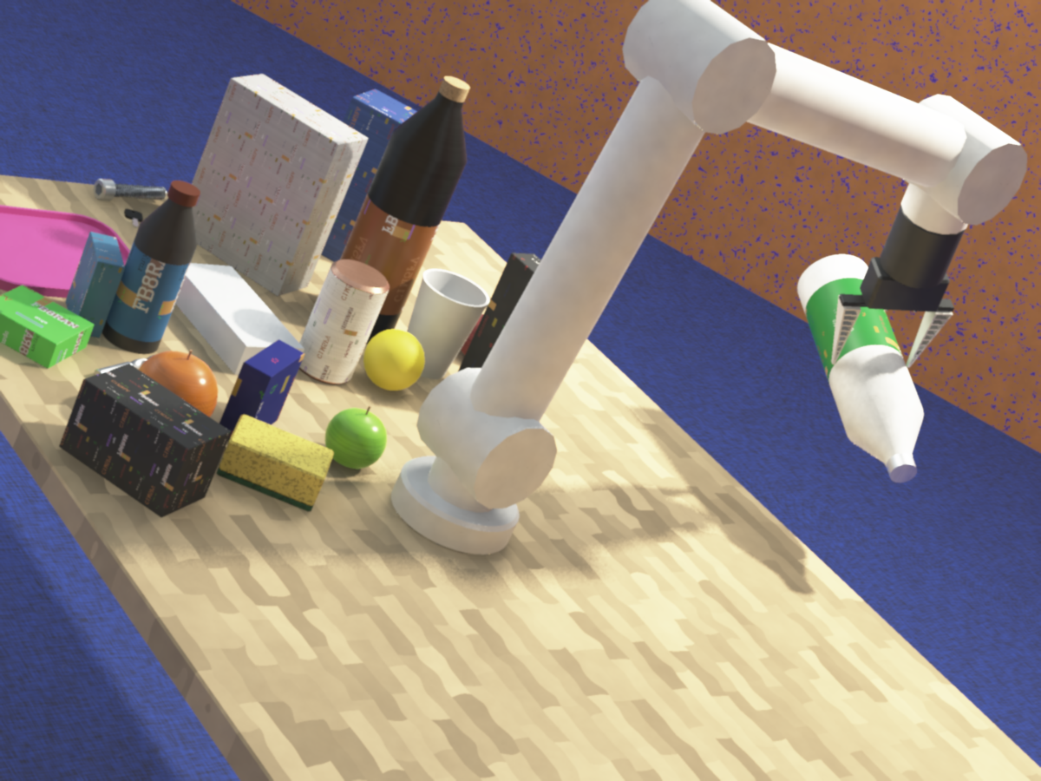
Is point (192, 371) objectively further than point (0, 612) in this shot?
No

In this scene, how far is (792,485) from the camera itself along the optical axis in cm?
431.8

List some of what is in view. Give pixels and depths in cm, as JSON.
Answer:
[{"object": "bottle", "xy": [863, 367], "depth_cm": 222.9}]

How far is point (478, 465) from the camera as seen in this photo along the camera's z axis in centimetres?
188.6

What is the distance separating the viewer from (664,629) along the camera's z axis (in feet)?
6.47

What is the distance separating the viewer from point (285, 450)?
189.1 cm

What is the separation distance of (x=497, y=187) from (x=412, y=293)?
2.80m

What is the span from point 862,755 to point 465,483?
46.1cm

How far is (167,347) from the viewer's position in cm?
206.2

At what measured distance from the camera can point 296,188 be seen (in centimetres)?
223.5

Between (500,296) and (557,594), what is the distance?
400 millimetres

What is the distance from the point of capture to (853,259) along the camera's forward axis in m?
2.36

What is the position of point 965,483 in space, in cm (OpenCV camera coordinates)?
(105.4, 22.1, 474.1)

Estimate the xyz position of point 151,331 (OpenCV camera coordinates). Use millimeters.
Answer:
(-372, -59, 2017)

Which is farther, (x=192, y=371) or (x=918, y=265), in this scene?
(x=918, y=265)

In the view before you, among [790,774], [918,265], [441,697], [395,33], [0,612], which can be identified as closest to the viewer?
[441,697]

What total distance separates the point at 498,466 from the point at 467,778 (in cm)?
36.8

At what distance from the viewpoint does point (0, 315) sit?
75.65 inches
